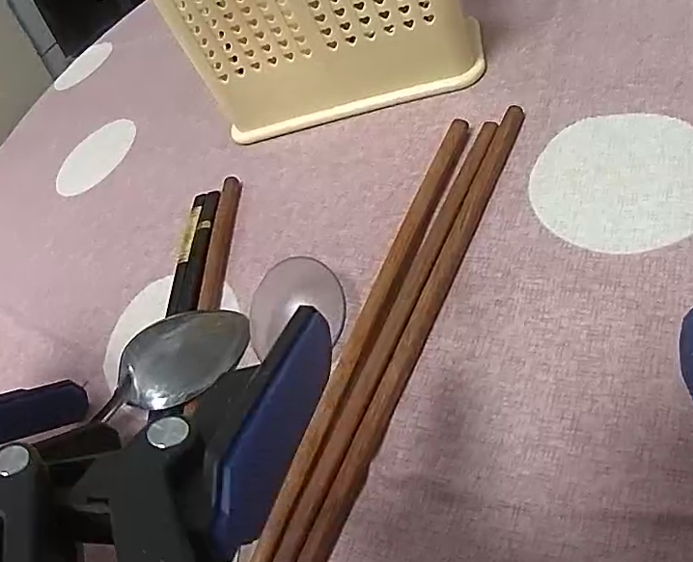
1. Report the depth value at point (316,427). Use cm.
Maybe 17.7 centimetres.
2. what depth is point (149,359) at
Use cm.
21.0 centimetres from the camera.
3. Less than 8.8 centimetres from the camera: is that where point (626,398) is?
nope
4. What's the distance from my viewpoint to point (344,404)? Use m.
Depth: 0.179 metres.
